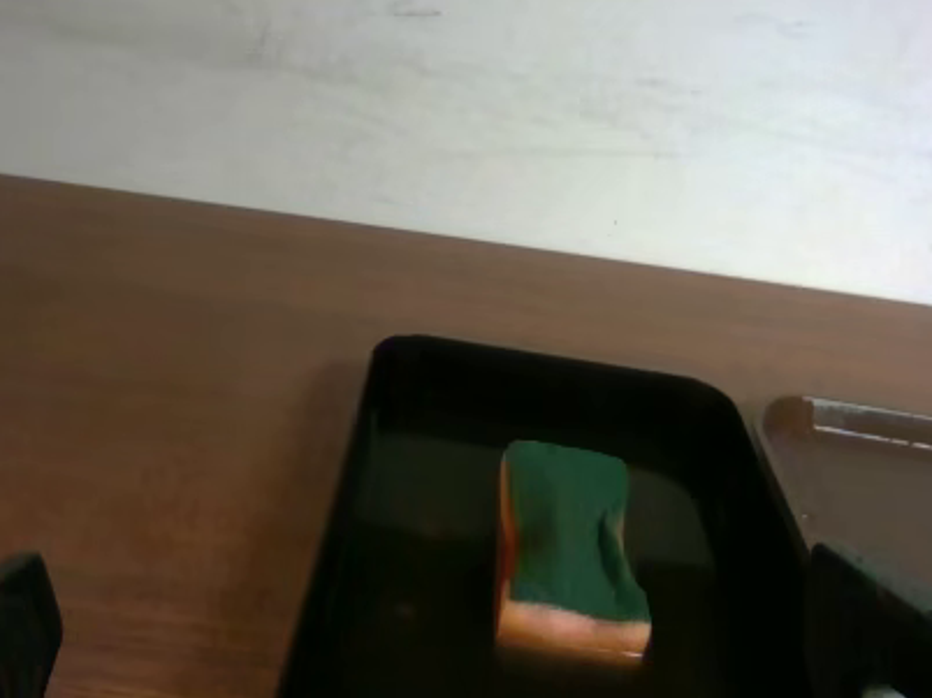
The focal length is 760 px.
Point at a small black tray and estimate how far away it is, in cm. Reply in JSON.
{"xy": [397, 671], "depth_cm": 27.5}
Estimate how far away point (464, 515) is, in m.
0.348
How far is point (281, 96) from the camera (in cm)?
59.7
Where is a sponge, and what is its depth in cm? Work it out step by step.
Pixel: (573, 601)
Edges: (498, 549), (623, 553)
Size in the image = sqrt((623 - 498)**2 + (553 - 549)**2) = 125 px
Real size ~ 5.0 cm
Distance = focal length * real size / size in the image = 760 * 5.0 / 125 = 30.4 cm
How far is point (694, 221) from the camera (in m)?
0.623
